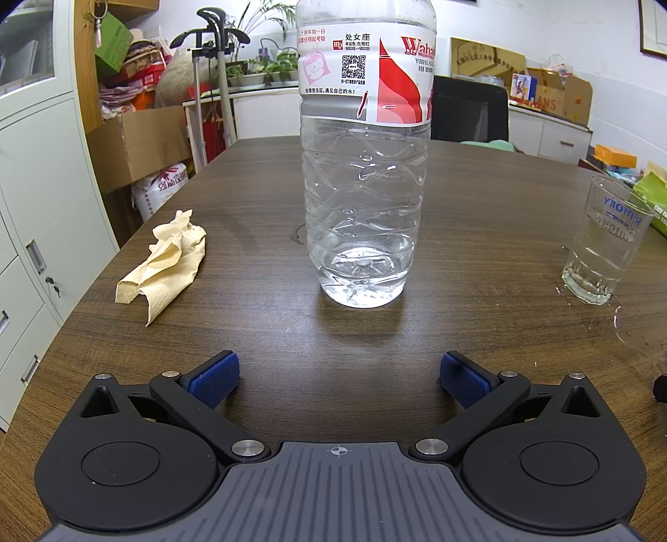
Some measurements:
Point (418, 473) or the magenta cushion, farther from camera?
Magenta cushion not visible.

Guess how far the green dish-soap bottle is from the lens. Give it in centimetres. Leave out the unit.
Not in this picture.

